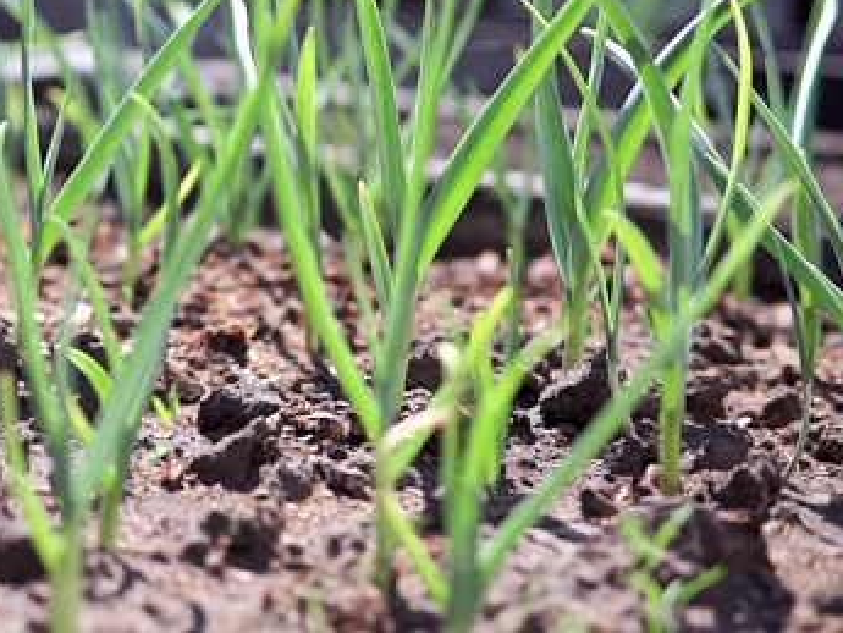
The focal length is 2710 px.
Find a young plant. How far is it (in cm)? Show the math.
Pixel: (401, 201)
Endpoints: (387, 597), (445, 10)
Size in pixels = √((445 − 387)² + (597 − 10)²) = 590 px
Physical size ≈ 14.9 cm
Depth = focal length × physical size / size in pixels = 2710 × 14.9 / 590 = 68.4 cm
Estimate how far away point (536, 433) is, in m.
0.80
